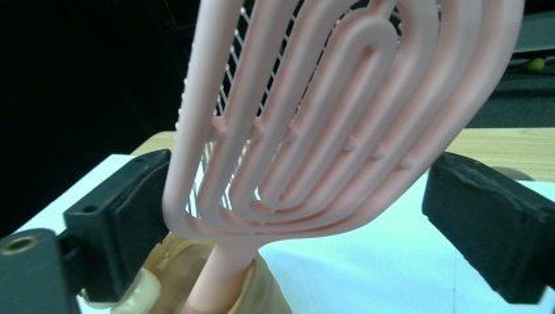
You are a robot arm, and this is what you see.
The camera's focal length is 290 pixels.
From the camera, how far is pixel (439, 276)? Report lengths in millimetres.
176 millimetres.

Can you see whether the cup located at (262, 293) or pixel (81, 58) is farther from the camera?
Pixel (81, 58).

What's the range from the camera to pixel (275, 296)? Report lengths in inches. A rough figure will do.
6 inches.

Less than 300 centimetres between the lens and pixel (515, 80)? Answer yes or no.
Yes.

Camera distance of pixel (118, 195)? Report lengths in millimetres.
66 millimetres.

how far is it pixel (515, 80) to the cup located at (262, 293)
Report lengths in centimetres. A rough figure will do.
182 centimetres.

